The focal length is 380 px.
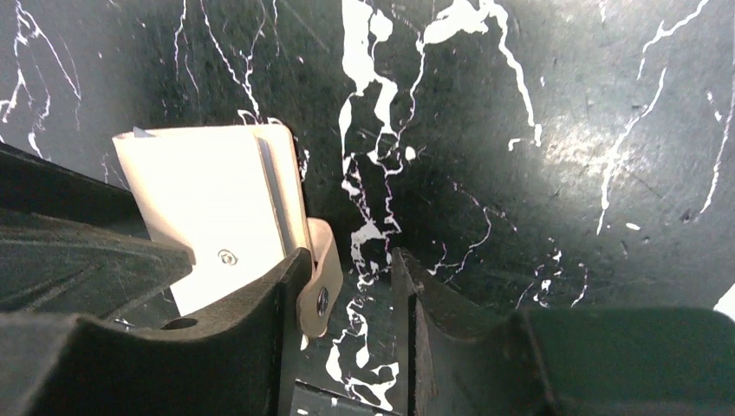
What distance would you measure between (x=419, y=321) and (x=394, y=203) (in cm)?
7.6

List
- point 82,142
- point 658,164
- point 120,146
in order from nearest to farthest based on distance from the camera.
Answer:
1. point 658,164
2. point 120,146
3. point 82,142

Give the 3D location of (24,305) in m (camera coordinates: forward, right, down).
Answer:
(0.114, -0.106, 0.029)

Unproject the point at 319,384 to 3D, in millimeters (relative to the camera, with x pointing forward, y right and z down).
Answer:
(210, -27, 97)

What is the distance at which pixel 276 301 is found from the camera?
0.311 ft

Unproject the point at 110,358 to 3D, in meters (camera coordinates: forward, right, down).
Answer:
(0.038, -0.026, 0.015)

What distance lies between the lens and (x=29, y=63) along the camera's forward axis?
168mm

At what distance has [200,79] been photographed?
0.148 m

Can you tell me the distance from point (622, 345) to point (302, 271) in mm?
108

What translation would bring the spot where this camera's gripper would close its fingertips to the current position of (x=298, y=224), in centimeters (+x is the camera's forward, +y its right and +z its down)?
(0.3, -2.0, -1.2)

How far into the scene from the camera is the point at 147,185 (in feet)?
0.496

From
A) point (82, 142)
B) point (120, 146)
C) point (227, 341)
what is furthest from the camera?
point (82, 142)

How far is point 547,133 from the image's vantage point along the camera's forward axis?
4.77 inches

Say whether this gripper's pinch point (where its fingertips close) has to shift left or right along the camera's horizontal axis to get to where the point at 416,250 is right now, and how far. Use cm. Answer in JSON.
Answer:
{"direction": "right", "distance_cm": 2.8}

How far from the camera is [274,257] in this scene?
0.155 metres

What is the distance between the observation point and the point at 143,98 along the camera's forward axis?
0.521 feet

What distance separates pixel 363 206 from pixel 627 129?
93mm

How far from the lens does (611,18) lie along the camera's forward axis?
0.340 ft

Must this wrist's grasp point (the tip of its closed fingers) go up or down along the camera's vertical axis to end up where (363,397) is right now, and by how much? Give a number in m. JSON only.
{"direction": "down", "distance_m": 0.084}

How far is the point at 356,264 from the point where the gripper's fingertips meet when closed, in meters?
0.018

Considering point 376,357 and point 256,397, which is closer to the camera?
point 256,397

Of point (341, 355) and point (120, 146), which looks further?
point (341, 355)

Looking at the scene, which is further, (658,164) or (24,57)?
(24,57)

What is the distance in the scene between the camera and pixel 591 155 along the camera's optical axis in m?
0.120

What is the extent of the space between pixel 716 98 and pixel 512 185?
0.059 m

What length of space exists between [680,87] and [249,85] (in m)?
0.140

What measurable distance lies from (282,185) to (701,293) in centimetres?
15.5
